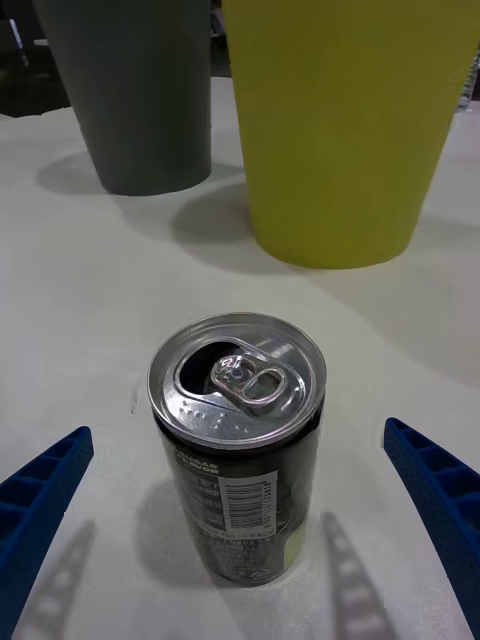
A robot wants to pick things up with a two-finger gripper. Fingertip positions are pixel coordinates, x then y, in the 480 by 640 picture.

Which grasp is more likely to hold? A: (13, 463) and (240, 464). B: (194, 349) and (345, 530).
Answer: B

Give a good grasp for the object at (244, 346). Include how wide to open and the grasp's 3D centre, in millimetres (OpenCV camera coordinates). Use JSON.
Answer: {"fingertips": [[133, 435], [350, 421]], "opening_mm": 75, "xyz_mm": [2, 36, 135]}

